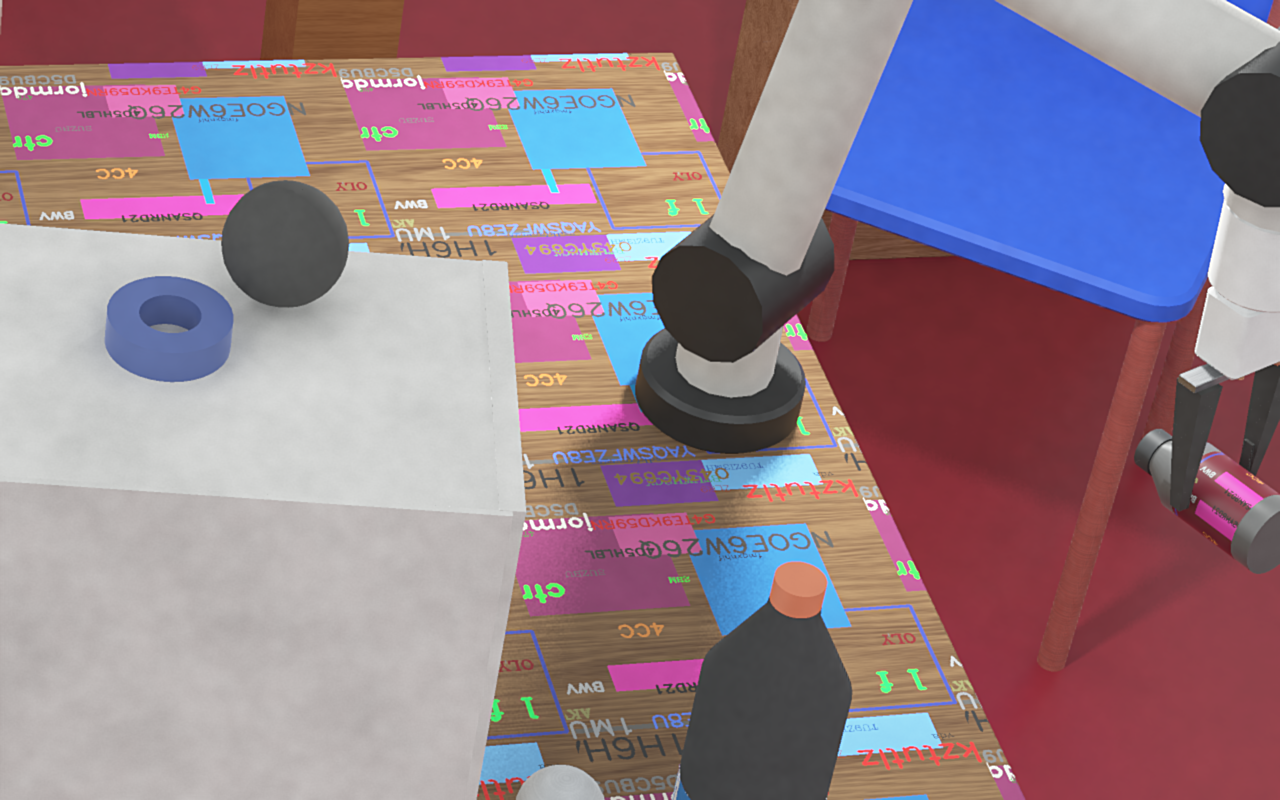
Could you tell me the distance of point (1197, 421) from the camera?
242.4 centimetres

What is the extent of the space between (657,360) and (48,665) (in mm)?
858

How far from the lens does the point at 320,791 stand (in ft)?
6.464

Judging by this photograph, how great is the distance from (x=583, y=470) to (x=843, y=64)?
36.0 centimetres

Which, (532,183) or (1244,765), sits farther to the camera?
(1244,765)

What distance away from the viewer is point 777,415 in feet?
8.722

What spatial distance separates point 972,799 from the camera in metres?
2.423

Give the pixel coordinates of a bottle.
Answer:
(769,702)

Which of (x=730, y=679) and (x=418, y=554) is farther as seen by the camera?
(x=730, y=679)

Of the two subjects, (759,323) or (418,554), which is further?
(759,323)

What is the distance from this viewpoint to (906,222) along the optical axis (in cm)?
343.7

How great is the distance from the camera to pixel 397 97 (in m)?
2.959

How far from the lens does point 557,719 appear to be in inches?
95.41

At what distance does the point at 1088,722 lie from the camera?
3616 millimetres

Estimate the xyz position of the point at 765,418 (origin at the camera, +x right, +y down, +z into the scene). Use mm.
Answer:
(89, 13, 2653)

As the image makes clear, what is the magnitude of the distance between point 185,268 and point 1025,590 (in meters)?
1.905

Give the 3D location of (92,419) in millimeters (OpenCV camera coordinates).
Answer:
(-274, 10, 1870)

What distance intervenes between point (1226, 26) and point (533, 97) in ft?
2.650
